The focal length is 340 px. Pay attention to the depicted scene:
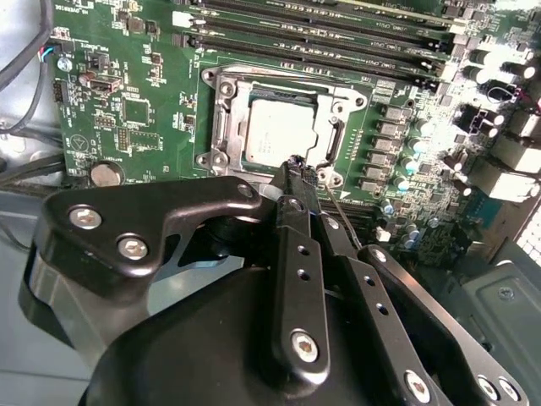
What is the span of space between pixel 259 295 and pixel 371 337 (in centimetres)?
2.7

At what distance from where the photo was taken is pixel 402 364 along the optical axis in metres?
0.069

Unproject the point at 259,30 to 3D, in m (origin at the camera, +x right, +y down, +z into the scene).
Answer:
(-0.006, -0.096, 0.187)

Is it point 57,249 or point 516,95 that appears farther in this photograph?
point 516,95

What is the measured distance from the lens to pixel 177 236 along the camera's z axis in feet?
0.302

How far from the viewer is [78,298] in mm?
67

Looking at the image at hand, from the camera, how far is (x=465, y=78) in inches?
7.91

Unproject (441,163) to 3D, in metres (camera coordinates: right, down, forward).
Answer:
(0.119, -0.026, 0.229)

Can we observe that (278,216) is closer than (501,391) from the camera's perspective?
No

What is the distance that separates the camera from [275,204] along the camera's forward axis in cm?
12.3

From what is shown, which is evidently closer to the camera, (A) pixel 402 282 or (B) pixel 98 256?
(B) pixel 98 256

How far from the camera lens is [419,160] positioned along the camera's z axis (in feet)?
0.747

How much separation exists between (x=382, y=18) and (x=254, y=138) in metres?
0.099

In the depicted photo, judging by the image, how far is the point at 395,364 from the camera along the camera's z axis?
6.7 centimetres

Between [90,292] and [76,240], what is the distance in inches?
0.45

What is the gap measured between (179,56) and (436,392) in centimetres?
20.1

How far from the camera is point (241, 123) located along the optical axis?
0.690 ft

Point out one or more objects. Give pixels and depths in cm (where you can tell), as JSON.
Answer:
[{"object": "green motherboard", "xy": [126, 110], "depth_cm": 21.4}, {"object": "thin wire locking lever", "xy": [346, 219]}, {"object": "cpu cover", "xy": [226, 108], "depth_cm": 21.0}]
